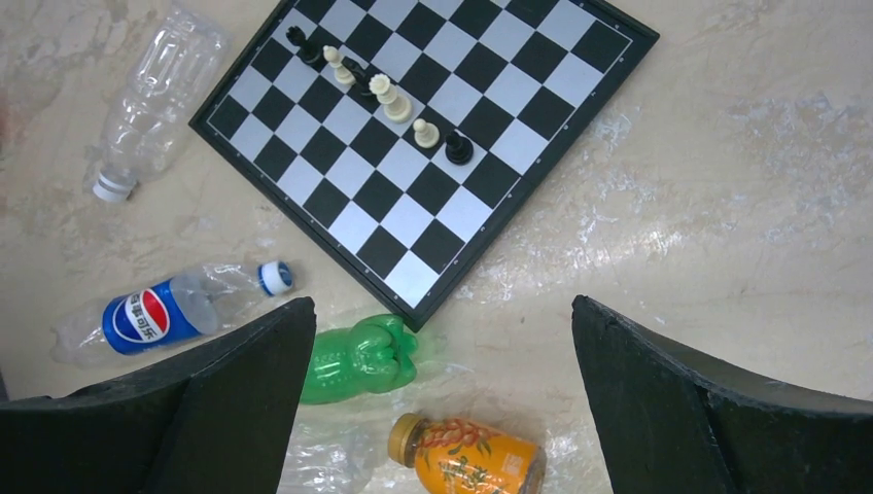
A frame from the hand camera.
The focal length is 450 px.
For the blue label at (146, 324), the stationary target, which direction must the chessboard at (508, 69) be moved horizontally in the image?
1: right
2: left

2

Looking at this image, is the orange bottle at (467, 460) placed to the right or the left of the blue label?
1: right
2: left

1

Is the Pepsi-labelled bottle at (186, 308) too big across to fit between gripper fingers set to 2.4 centimeters?
1: Yes
2: No

1

Would a person carrying the green bottle at (358, 362) over to the blue label have to move it toward the right or the left side of the photo?
1: left
2: right

1

which way does the orange bottle at (467, 460) need to move to get to the Pepsi-labelled bottle at (186, 308)? left or right?
1: left
2: right

1

